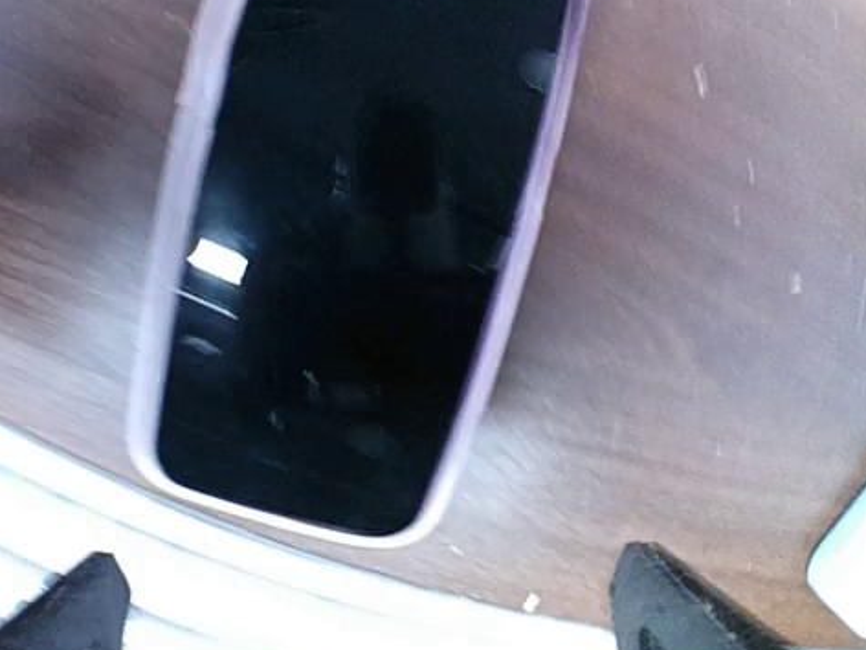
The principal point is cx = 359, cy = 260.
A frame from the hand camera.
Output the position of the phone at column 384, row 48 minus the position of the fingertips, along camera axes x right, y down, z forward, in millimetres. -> 4, -99, 35
